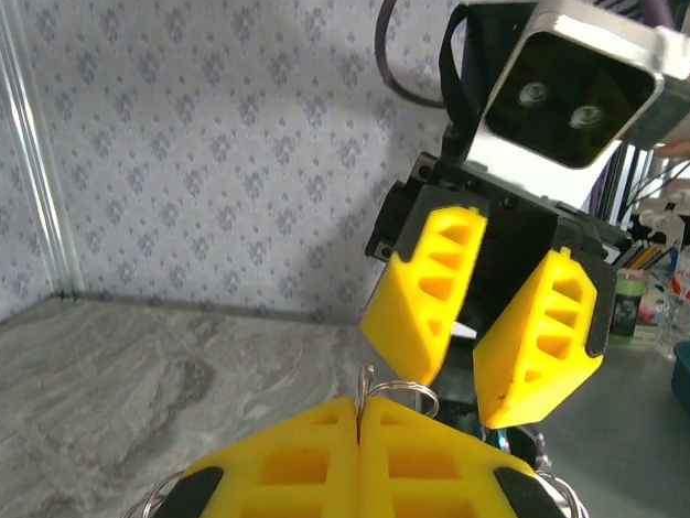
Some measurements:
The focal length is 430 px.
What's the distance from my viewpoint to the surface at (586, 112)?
About 0.140 m.
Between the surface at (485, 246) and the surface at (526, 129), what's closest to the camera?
The surface at (526, 129).
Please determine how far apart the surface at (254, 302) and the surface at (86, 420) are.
About 0.378 m.
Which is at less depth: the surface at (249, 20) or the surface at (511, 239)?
The surface at (511, 239).
